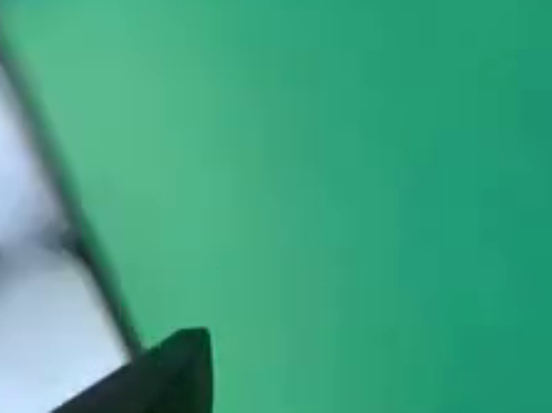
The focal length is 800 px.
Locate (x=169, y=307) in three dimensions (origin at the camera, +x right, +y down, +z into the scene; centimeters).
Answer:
(-3.5, 3.4, 27.0)

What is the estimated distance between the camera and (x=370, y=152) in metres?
0.211

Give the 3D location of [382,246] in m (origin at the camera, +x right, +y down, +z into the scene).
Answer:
(0.029, 0.011, 0.212)

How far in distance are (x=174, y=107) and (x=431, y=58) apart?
0.093m

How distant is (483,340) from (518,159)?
0.046 meters

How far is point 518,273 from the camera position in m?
0.188

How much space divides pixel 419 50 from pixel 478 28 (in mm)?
17

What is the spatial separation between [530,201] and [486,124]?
21 millimetres

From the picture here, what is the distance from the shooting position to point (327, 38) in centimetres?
21.6

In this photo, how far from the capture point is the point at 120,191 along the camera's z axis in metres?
0.280

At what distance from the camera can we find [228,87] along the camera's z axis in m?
0.241

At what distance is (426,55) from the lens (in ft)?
0.645

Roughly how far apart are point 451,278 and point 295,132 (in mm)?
61

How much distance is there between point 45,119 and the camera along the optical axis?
0.302m

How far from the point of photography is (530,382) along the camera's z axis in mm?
188

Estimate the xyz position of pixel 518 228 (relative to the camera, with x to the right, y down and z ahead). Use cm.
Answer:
(5.8, 0.5, 18.6)

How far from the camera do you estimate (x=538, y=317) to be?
0.609 ft
